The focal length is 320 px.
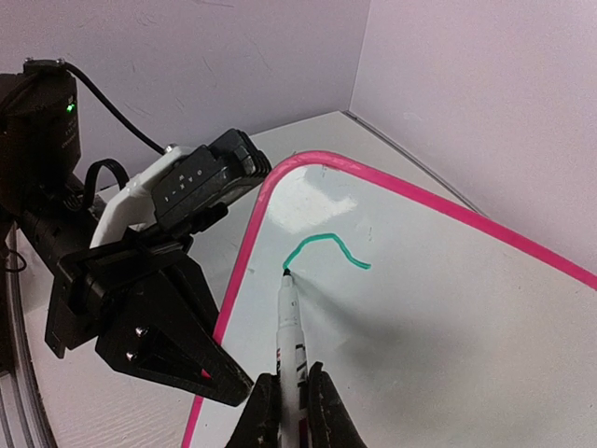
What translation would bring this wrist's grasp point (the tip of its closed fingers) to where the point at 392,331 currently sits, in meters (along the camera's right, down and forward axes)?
(0.039, -0.007, 0.029)

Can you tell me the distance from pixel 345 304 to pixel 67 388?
33.7 cm

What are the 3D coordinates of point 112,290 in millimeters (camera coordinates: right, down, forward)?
(-76, 28, 120)

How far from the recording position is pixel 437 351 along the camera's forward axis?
118mm

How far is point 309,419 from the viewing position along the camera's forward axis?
0.231 ft

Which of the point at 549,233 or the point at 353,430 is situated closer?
the point at 353,430

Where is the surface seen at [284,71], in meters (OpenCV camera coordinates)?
(-0.013, -0.295, 0.573)

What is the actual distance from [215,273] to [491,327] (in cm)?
33.4

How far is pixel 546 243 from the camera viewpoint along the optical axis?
44.8 cm

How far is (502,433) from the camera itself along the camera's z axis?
11.2cm

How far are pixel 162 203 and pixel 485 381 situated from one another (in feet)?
0.53

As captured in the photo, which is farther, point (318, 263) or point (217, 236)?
point (217, 236)

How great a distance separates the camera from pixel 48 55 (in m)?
0.31

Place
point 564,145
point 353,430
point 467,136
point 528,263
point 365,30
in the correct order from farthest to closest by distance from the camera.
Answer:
1. point 365,30
2. point 467,136
3. point 564,145
4. point 528,263
5. point 353,430

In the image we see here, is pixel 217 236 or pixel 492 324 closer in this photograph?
pixel 492 324

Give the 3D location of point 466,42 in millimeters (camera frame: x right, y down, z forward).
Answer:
(299, -311, 433)

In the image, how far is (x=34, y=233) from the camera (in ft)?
0.49

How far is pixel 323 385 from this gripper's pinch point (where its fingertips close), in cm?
1.8

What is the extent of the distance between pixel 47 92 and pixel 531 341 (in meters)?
0.25

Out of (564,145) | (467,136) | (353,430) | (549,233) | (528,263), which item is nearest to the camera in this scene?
(353,430)

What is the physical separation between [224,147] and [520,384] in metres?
0.17

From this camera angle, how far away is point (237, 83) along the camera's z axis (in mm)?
532

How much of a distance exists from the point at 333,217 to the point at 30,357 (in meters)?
0.40

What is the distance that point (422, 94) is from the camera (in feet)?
1.86

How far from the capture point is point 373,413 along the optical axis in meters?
0.13

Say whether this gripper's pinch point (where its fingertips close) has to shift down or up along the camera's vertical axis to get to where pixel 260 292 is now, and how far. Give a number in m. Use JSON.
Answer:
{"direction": "up", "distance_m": 0.022}

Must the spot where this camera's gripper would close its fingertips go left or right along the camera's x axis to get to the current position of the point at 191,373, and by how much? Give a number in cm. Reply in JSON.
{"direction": "left", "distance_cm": 5.5}
